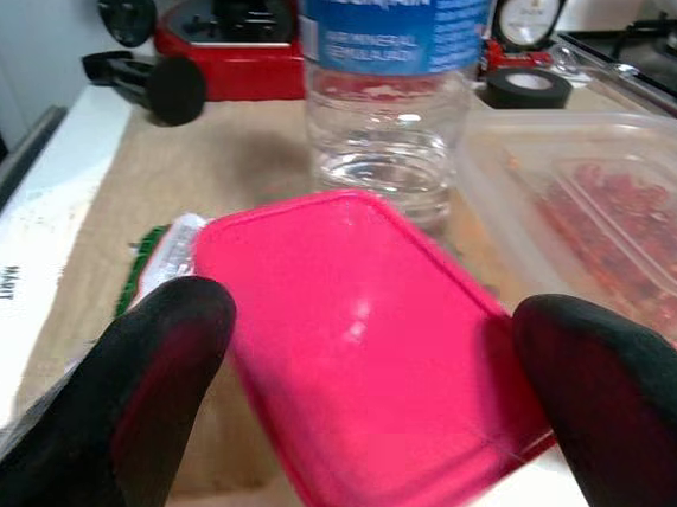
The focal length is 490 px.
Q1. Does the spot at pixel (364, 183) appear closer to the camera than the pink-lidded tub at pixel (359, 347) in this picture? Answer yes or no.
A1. no

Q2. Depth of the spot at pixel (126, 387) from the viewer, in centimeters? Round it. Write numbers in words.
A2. six centimetres

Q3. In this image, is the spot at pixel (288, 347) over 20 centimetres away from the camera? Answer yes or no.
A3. no

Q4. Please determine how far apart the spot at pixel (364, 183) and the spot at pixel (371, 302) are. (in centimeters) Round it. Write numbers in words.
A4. eight centimetres

